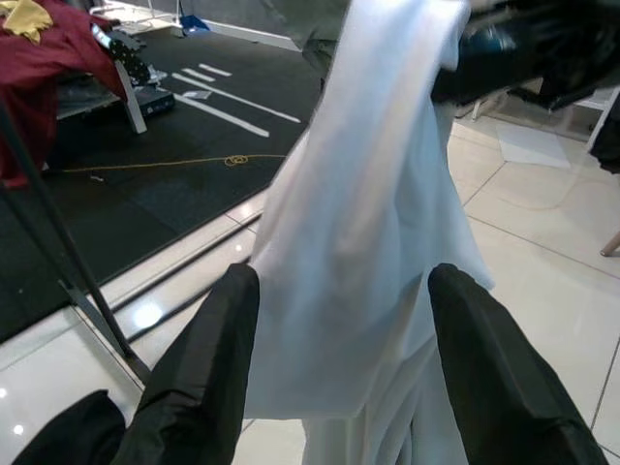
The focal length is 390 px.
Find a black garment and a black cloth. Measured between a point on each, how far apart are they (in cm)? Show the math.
Black garment: at (188, 418), depth ≈ 5.8 cm
Black cloth: at (517, 416), depth ≈ 6.1 cm
Difference in the image plane ≈ 5.1 cm
Depth difference = 6.1 - 5.8 = 0.3 cm
Total distance = sqrt(difference in the image plane^2 + depth difference^2) = sqrt(5.1^2 + 0.3^2) = 5.1 cm
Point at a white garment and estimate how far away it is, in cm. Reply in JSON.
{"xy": [362, 217], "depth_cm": 9.6}
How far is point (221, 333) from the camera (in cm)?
7.0
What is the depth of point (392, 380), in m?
0.116
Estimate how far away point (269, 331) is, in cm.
10.3
